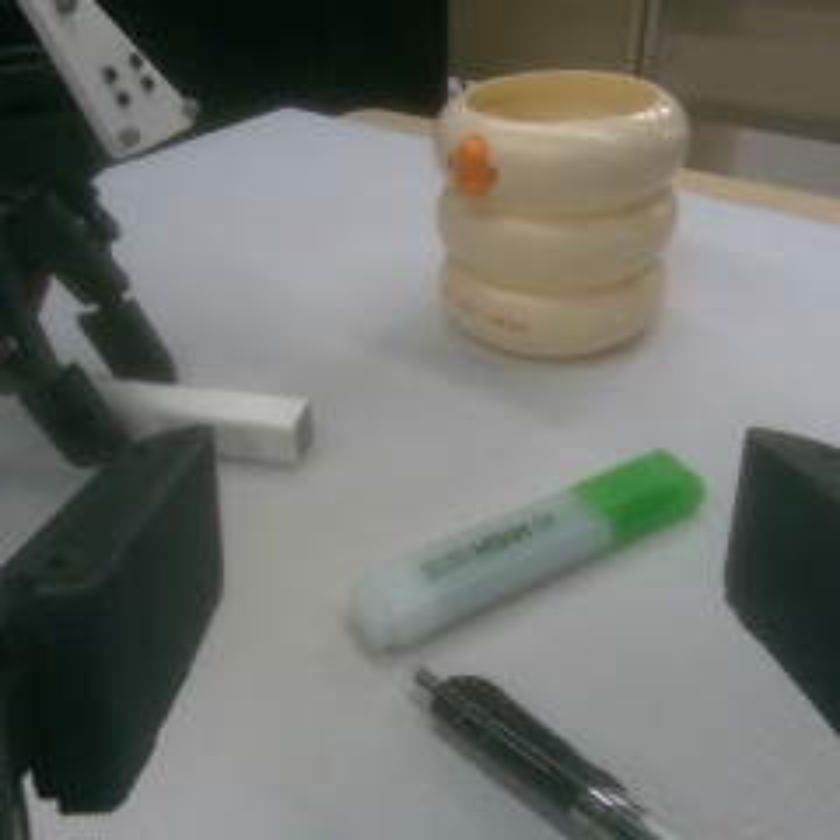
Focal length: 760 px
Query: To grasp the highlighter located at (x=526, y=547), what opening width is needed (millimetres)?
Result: Roughly 23 mm
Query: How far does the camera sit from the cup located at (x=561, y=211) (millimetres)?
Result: Roughly 289 mm
